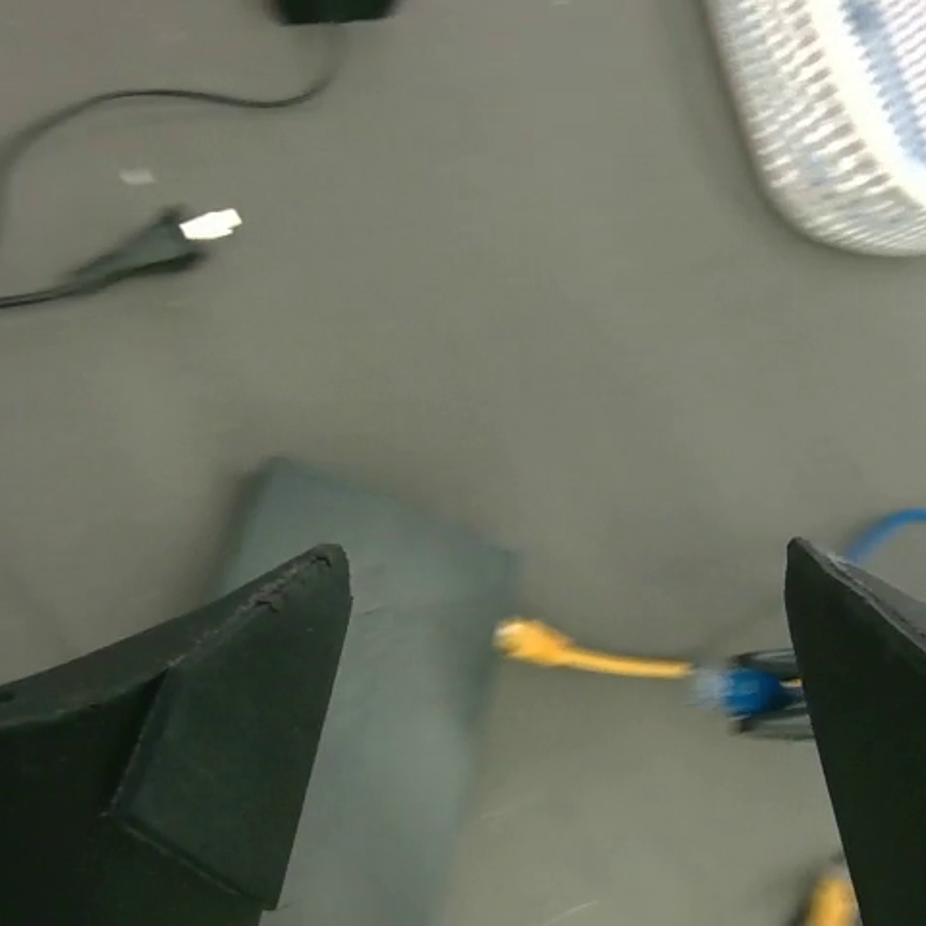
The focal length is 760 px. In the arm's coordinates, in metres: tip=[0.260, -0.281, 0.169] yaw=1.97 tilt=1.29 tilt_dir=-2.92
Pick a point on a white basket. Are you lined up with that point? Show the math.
White basket: pixel (861, 143)
Going straight down, the gripper lands at: (373, 641)
Error right in the picture ≈ 0.228 m
Error up in the picture ≈ 0.278 m
Picture right, in the arm's axes = (cos(yaw), sin(yaw)) = (cos(1.97), sin(1.97)) = (-0.389, 0.921)
Picture up, in the arm's axes = (-sin(yaw), cos(yaw)) = (-0.921, -0.389)
Move = error right × picture right + error up × picture up = 0.228 × (-0.389, 0.921) + 0.278 × (-0.921, -0.389) = (-0.345, 0.102) m
Goal = tip + move = (0.260, -0.281) + (-0.345, 0.102) = (-0.085, -0.179) m
Distance to move = √((-0.345)² + 0.102²) = 0.360 m
Lined up (within 0.02 m)? 0.360 ≥ 0.02, so no
